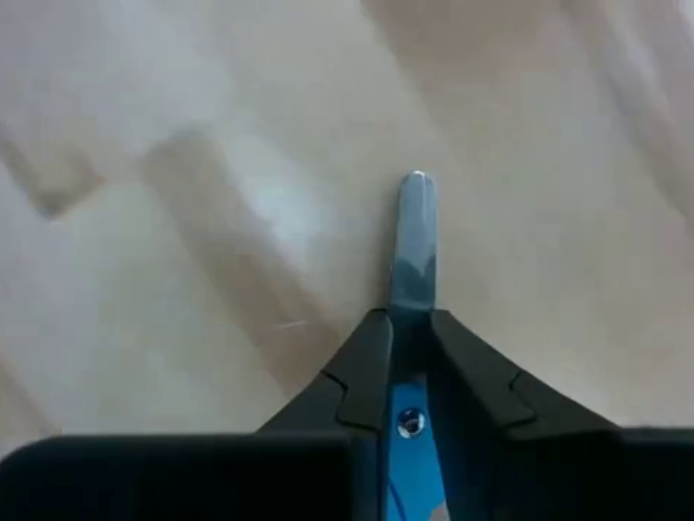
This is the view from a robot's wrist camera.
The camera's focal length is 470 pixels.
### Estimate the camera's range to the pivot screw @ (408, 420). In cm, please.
10.0

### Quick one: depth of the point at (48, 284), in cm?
11.6

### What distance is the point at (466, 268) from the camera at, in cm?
10.8

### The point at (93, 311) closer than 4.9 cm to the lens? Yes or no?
no

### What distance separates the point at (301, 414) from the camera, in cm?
6.3

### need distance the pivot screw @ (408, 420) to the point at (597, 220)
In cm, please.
6.2

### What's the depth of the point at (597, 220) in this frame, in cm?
10.4

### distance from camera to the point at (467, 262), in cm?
10.8

